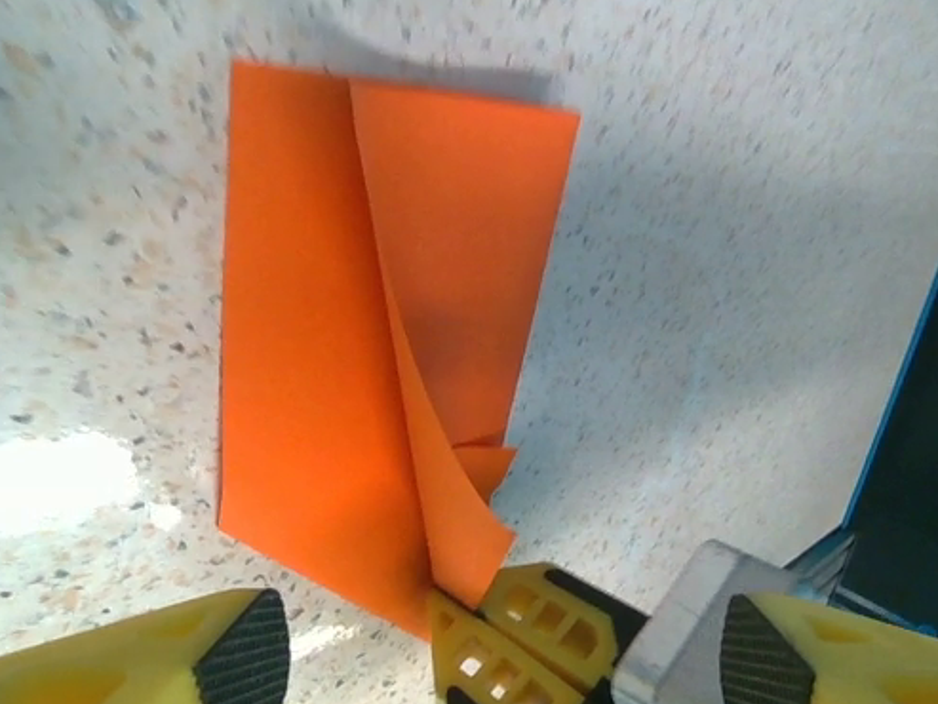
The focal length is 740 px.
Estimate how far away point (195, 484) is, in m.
0.170
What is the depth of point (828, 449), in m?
0.553
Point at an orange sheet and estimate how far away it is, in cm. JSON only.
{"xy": [392, 208], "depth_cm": 18.1}
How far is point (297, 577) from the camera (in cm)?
20.4
